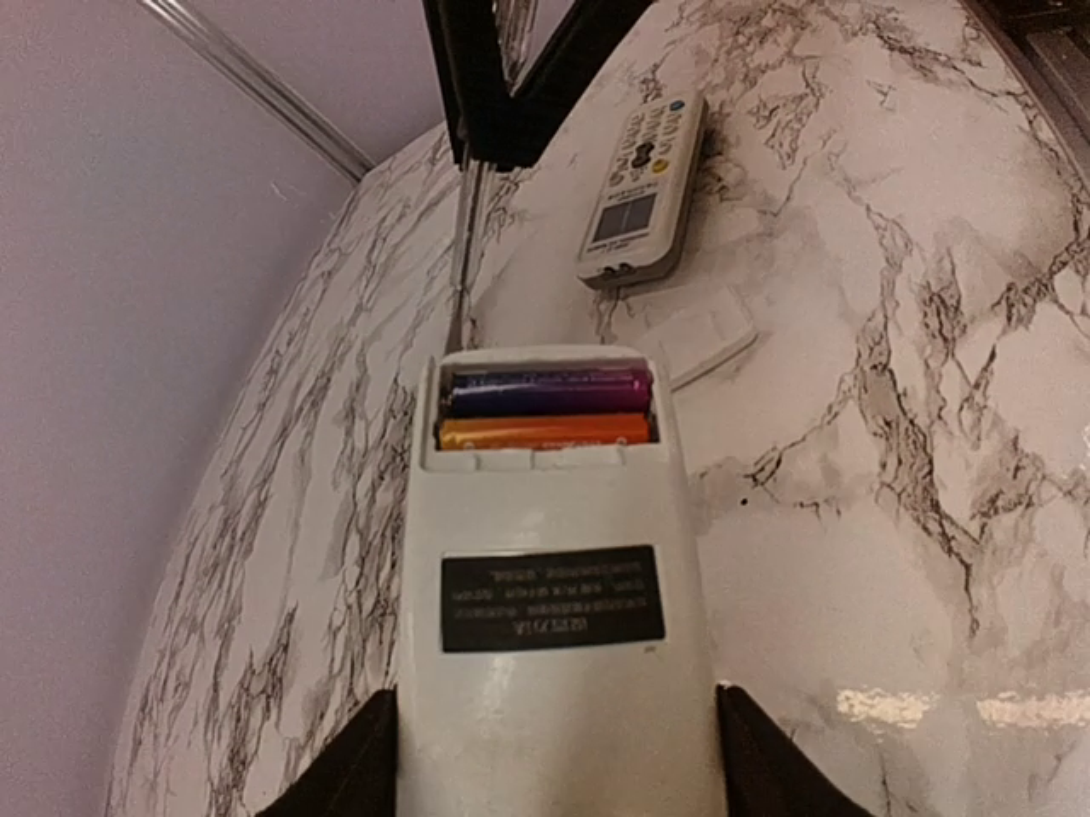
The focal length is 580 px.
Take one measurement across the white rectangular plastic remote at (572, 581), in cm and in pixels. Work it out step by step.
True span ≈ 5.1 cm
Edge pixels: (401, 581), (699, 581)
Span in the image = 699 - 401 = 298 px
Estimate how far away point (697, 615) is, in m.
0.091
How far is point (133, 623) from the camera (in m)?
0.477
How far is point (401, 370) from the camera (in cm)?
34.8
